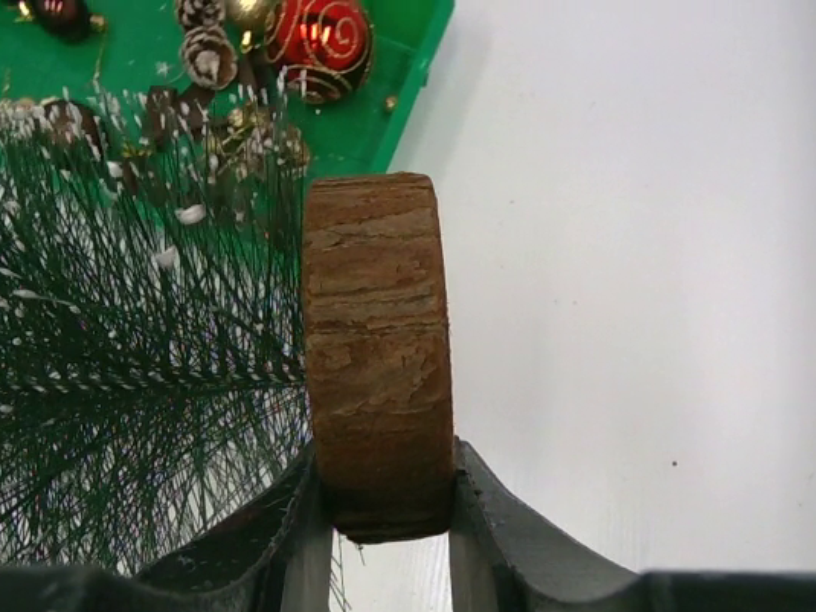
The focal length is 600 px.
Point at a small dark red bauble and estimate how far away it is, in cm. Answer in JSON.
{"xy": [321, 38], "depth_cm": 40.1}
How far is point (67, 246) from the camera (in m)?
0.145
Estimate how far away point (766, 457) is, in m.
0.440
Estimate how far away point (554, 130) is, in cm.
47.8
